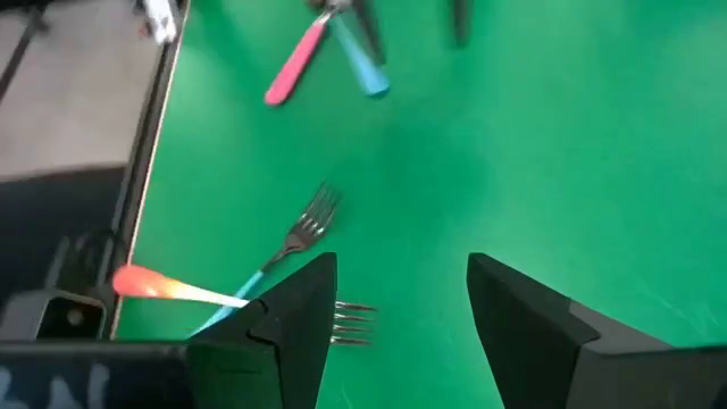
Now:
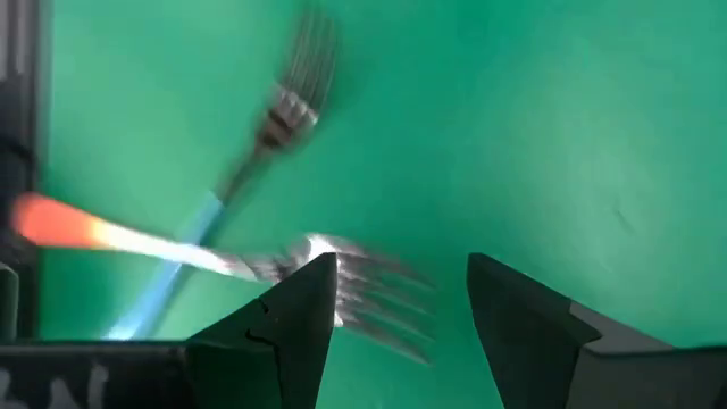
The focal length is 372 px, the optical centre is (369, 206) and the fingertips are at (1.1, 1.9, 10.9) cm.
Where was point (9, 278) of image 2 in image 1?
[101, 314]
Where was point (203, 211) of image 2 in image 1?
[250, 279]
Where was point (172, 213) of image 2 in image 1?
[228, 278]
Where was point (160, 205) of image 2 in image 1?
[221, 274]
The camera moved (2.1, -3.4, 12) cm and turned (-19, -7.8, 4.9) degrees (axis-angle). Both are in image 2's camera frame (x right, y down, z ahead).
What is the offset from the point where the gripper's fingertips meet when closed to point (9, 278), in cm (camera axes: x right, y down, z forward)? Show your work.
Match in image 1: (101, 314)
Lens distortion: small
Without the rotation = (101, 314) rotated by (19, 7.8, -4.9) degrees = (185, 202)
Shift in x = 185 - 9 = 176 px
Pixels from centre = 185 - 369 = -184 px
Depth = (focal length × move right - pixels from centre × move ahead) / shift = (372 × 2.1 - (-184) × 12) / 176 = (781.2 - (-2208)) / 176 = 2989.2 / 176 = 17.0 cm
Right of the camera ≈ -16.7 cm
Down from the camera ≈ 3.4 cm
From the fingertips = (right, down, depth) - fingertips = (-16.7, 3.4, 17.0) - (1.1, 1.9, 10.9) = (-17.8, 1.5, 6.1) cm
Between the fingers? no
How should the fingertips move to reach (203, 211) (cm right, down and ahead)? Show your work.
Match in image 1: (250, 279)
Lens distortion: small
Without the rotation = (250, 279) rotated by (19, 7.8, -4.9) degrees = (306, 161)
Shift in x = 306 - 203 = 103 px
Pixels from centre = 306 - 369 = -63 px
Depth = (focal length × move right - pixels from centre × move ahead) / shift = (372 × 2.1 - (-63) × 12) / 103 = (781.2 - (-756)) / 103 = 1537.2 / 103 = 14.9 cm
Right of the camera = (x - centre x) × depth / focal length = (203 - 369) × 14.9 / 372 = -6.6 cm
Down from the camera = (y - centre y) × depth / focal length = (211 - 206) × 14.9 / 372 = 0.2 cm
From the fingertips = (right, down, depth) - fingertips = (-6.6, 0.2, 14.9) - (1.1, 1.9, 10.9) = (-7.7, -1.7, 4.0) cm
Between the fingers? no
